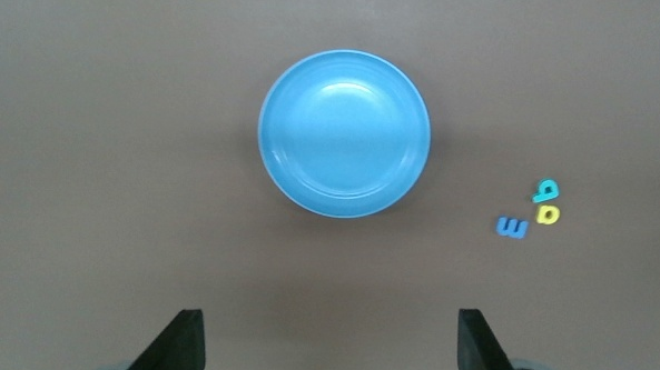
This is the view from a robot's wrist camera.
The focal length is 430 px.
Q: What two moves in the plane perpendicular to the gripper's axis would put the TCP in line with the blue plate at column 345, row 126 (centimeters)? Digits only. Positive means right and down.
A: (-0.7, -6.7)
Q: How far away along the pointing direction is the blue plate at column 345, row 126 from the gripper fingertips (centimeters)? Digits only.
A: 35.7
